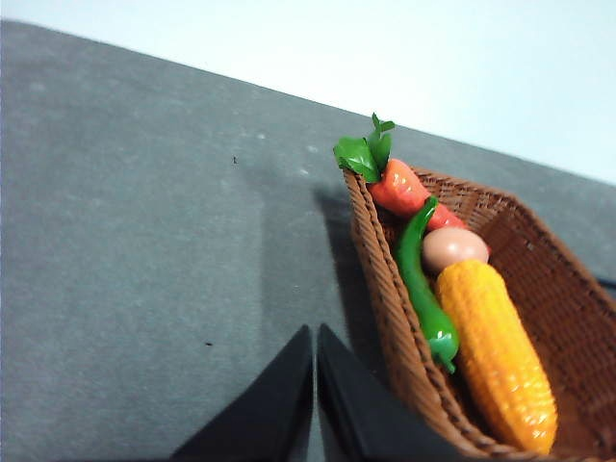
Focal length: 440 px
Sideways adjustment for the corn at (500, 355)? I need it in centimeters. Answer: right 10.7 centimeters
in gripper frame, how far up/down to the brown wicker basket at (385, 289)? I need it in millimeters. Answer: down 52 millimeters
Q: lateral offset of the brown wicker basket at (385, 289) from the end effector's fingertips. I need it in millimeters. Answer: right 41 millimeters
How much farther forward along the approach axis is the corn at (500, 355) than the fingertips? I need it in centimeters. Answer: 11.1 centimeters
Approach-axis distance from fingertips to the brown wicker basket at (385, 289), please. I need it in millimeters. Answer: 125 millimeters
